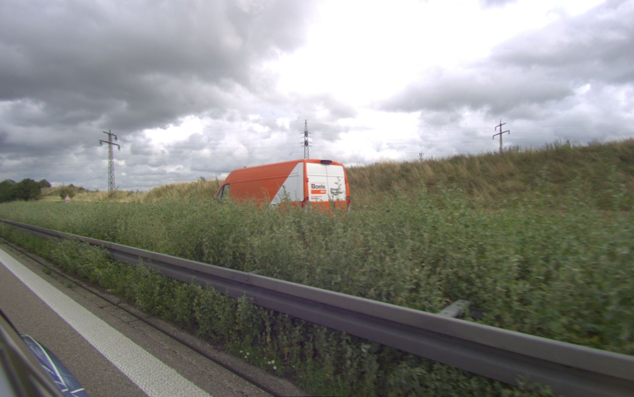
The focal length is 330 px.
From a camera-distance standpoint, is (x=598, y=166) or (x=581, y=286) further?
(x=598, y=166)

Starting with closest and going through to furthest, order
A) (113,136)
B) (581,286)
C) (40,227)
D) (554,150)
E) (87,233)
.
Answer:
(581,286) < (87,233) < (40,227) < (554,150) < (113,136)

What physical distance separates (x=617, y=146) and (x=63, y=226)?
27371 mm

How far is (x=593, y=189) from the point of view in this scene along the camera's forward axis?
714 inches

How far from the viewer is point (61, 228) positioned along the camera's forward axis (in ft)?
27.3

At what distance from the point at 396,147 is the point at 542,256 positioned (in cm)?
484

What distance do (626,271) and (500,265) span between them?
0.71 metres

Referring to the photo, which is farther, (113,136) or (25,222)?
(113,136)

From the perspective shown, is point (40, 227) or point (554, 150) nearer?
point (40, 227)

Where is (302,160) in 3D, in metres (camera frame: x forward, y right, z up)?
(8.62, -0.26, 0.93)

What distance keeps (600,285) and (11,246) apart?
16188mm

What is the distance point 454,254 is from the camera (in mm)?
2639

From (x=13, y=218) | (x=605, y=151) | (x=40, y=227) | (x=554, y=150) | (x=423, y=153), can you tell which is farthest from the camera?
(x=423, y=153)

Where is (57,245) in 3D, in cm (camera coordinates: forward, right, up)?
(820, -634, -116)

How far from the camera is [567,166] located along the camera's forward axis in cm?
2034

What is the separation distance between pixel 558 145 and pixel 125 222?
2578 centimetres

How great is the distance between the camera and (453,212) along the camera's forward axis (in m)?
3.07

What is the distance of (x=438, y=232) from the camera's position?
8.94 ft

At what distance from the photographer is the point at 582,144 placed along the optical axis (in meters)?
21.3

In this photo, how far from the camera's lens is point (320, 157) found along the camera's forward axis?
27.0 feet

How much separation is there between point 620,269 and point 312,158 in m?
7.01

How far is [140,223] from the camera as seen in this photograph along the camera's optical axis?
651cm

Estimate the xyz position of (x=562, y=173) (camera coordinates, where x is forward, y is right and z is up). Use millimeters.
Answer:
(20143, 15309, 1439)
